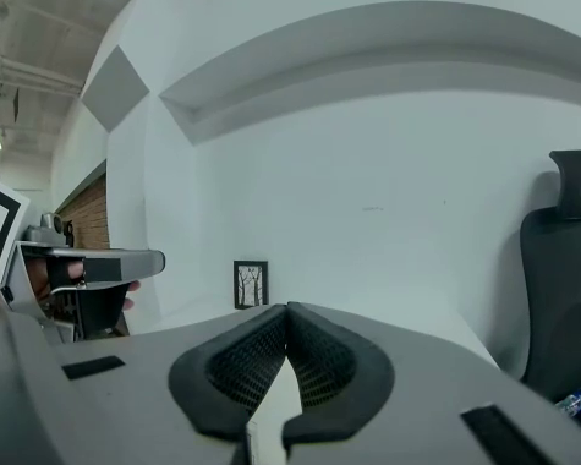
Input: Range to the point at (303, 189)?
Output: about 47.2cm
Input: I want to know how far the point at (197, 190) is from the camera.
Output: about 60.4cm
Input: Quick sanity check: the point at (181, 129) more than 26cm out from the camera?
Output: yes
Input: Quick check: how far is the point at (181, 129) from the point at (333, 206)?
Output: about 58.4cm
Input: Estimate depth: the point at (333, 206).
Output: about 45.1cm
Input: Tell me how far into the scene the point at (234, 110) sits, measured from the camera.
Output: about 51.3cm
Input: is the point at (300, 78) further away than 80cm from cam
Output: no
